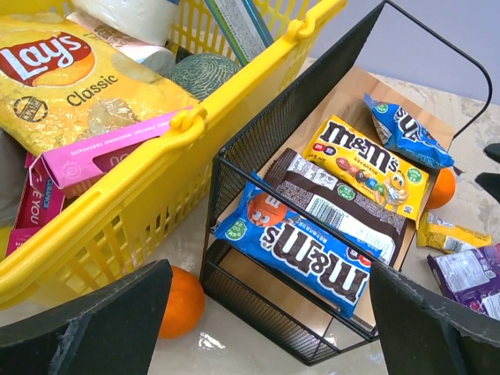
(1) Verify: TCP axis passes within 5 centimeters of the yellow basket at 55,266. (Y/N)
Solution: N.
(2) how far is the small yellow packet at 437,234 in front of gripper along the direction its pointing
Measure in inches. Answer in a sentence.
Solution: Projected onto the approach axis, the distance from the fingertips to the small yellow packet at 437,234 comes to 9.7 inches.
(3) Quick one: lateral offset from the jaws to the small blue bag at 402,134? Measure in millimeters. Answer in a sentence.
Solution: The horizontal offset in the image from the tool tip to the small blue bag at 402,134 is 126 millimeters right.
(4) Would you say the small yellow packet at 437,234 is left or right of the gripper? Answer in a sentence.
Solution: Relative to my fingers, the small yellow packet at 437,234 is on my right.
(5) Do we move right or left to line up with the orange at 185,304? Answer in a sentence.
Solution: In the photo, the orange at 185,304 is found to the left of the gripper.
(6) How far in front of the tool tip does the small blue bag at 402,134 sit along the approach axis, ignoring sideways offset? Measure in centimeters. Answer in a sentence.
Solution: Along the gripper's pointing direction, the small blue bag at 402,134 lies ahead of the fingertips by 21.2 centimeters.
